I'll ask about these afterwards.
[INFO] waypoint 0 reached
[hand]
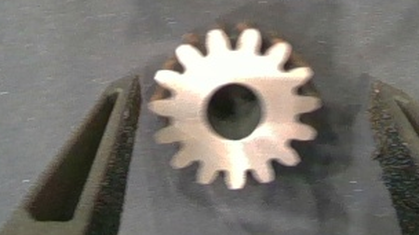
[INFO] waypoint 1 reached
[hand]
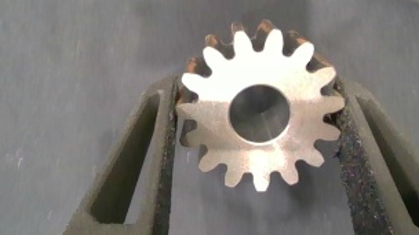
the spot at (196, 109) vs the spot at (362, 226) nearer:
The spot at (362, 226).
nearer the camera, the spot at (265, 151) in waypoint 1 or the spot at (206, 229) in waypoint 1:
The spot at (265, 151) in waypoint 1.
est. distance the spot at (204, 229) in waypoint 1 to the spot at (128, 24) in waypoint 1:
83 mm.
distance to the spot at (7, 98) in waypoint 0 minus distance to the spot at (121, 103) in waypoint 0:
26 mm.
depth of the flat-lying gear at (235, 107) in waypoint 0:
126 mm.
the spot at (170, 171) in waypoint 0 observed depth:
143 mm.
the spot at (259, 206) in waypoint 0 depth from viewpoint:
147 mm.
